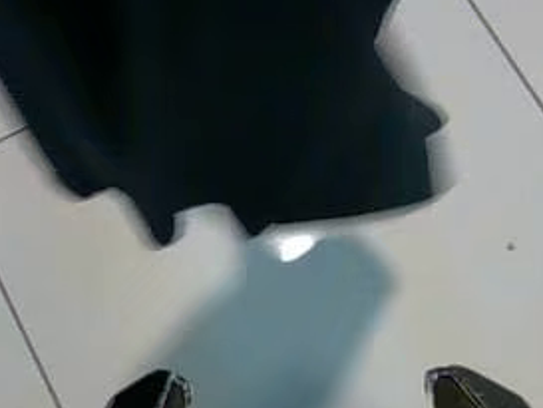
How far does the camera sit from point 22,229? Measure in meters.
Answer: 0.764
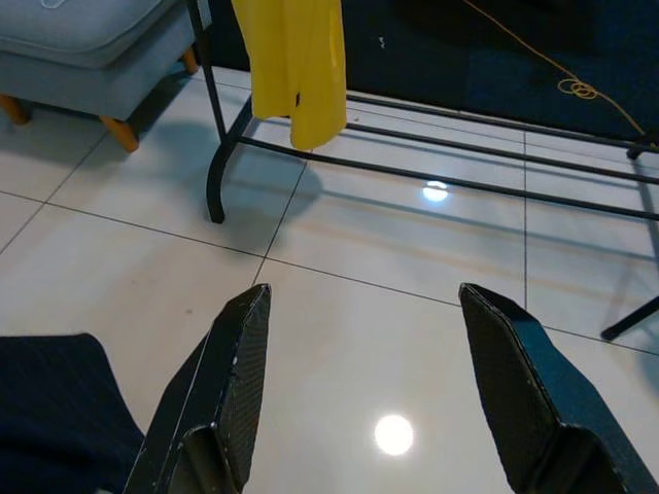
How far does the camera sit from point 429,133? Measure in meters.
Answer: 1.081
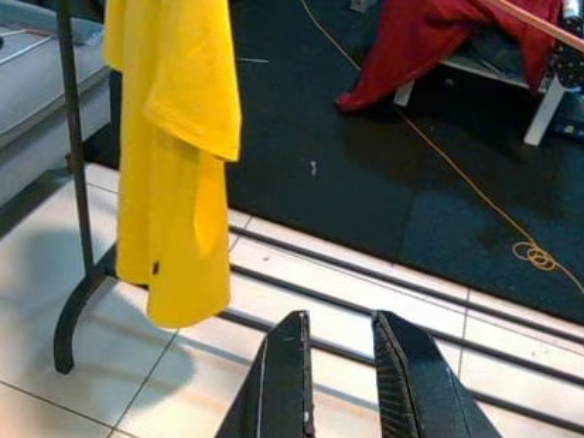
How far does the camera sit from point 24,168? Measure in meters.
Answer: 1.044
